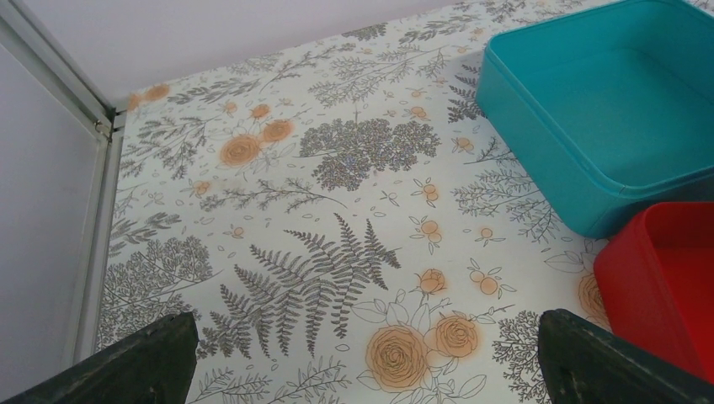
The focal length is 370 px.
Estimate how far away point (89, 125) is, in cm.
42.7
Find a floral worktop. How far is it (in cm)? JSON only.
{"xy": [320, 168], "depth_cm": 33.0}
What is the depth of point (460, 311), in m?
0.245
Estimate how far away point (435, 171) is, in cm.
31.4
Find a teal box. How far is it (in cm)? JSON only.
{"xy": [589, 109], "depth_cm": 33.2}
